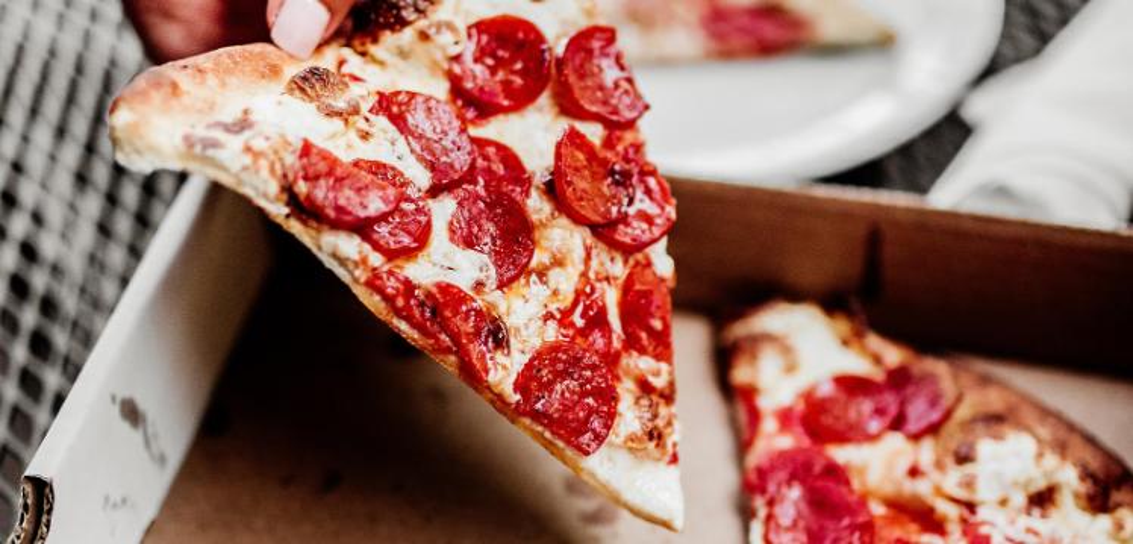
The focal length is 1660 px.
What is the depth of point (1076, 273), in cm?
68.1
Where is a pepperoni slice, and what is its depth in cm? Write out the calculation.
Pixel: (343, 188)
Edge pixels: (297, 175), (396, 205)
Size in pixels = sqrt((396 - 297)^2 + (205 - 175)^2) = 103 px
Actual size: about 3.2 cm
Distance = focal length * actual size / size in pixels = 1660 * 3.2 / 103 = 51.6 cm
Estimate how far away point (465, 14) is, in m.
0.584
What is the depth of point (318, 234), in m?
0.518
